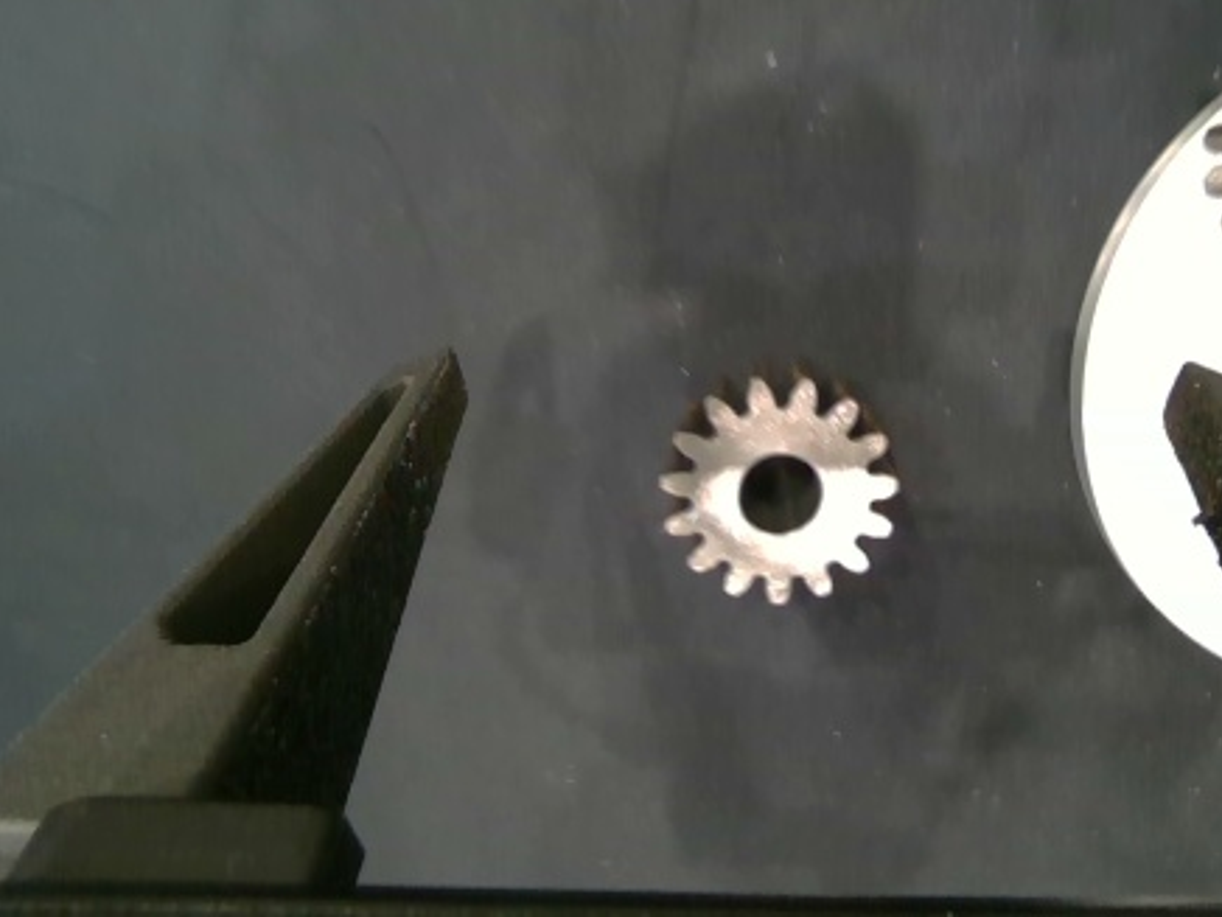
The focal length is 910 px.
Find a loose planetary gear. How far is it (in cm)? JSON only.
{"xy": [783, 492], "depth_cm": 18.2}
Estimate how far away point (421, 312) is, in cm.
18.3
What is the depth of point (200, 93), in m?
0.17
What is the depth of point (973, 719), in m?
0.20
